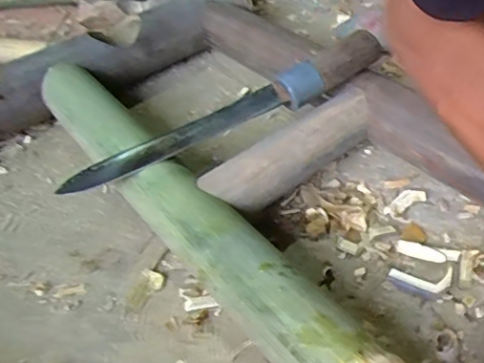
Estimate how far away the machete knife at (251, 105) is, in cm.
50.3
